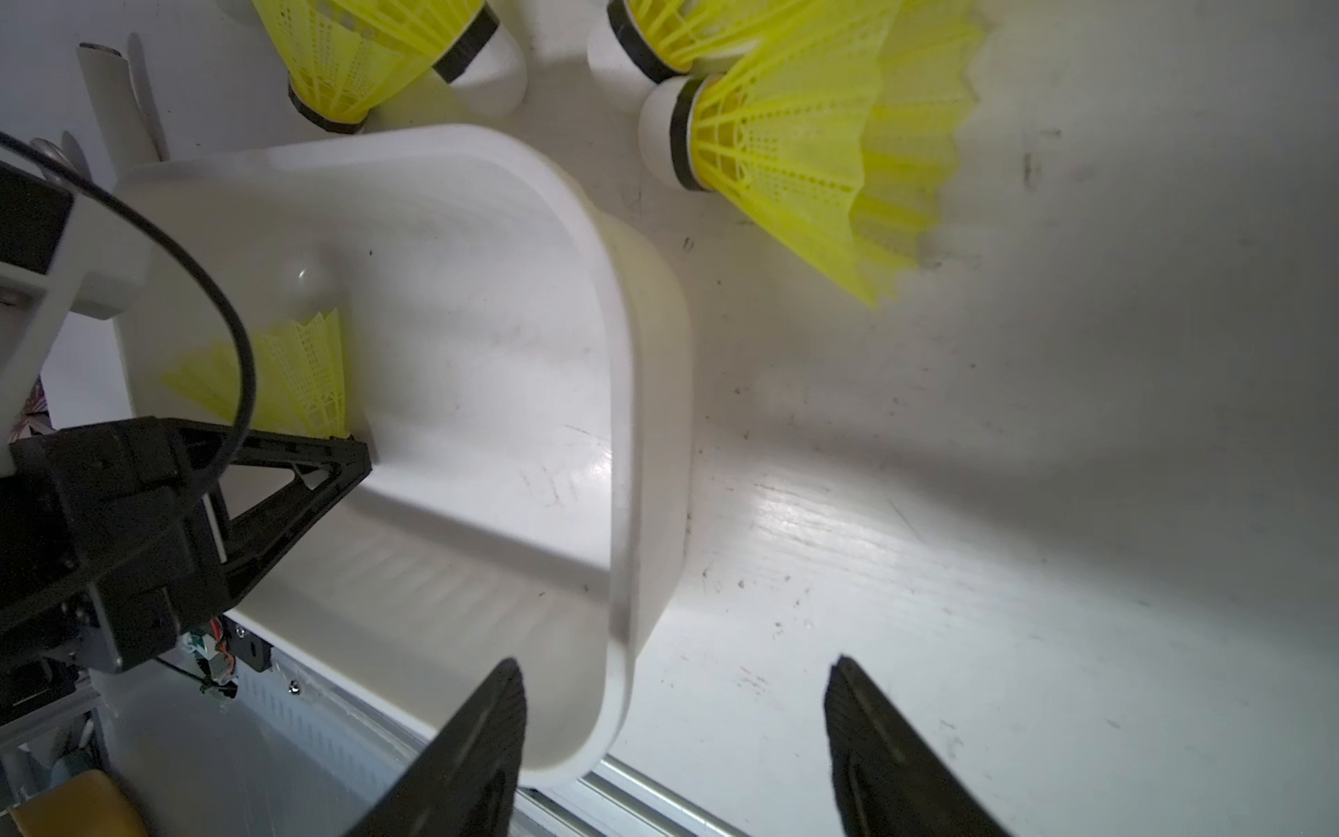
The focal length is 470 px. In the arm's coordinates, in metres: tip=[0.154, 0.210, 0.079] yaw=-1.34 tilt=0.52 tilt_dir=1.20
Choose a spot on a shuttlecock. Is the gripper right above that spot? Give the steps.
Shuttlecock: at (300, 353)
Spot straight below the gripper: (759, 540)
Gap right in the image ~ -0.196 m
Gap up in the image ~ 0.054 m
Image right, in the arm's axes = (cos(yaw), sin(yaw)) = (cos(-1.34), sin(-1.34)) = (0.229, -0.973)
Image up, in the arm's axes = (-sin(yaw), cos(yaw)) = (0.973, 0.229)
Move = gap right * image right + gap up * image up = -0.196 * (0.229, -0.973) + 0.054 * (0.973, 0.229) = (0.008, 0.203) m
Goal = tip + move = (0.154, 0.210) + (0.008, 0.203) = (0.162, 0.413) m
Length of the move = sqrt(0.008**2 + 0.203**2) = 0.203 m
Lined up (within 0.02 m)? 0.203 >= 0.02, so no
